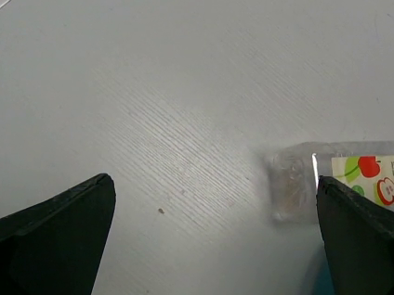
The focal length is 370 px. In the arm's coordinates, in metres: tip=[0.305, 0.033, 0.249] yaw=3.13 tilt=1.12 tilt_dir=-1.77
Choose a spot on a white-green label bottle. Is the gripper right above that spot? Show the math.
White-green label bottle: at (373, 181)
Where the gripper would land: (138, 202)
Offset right in the picture ≈ 0.218 m
Offset up in the picture ≈ 0.022 m
Picture right, in the arm's axes = (cos(yaw), sin(yaw)) = (cos(3.13), sin(3.13)) = (-1.000, 0.012)
Picture up, in the arm's axes = (-sin(yaw), cos(yaw)) = (-0.012, -1.000)
Move = offset right · picture right + offset up · picture up = 0.218 · (-1.000, 0.012) + 0.022 · (-0.012, -1.000) = (-0.218, -0.019) m
Target = tip + move = (0.305, 0.033) + (-0.218, -0.019) = (0.087, 0.014) m
Length of the move = √((-0.218)² + (-0.019)²) = 0.219 m
Lined up (within 0.02 m)? 0.219 ≥ 0.02, so no
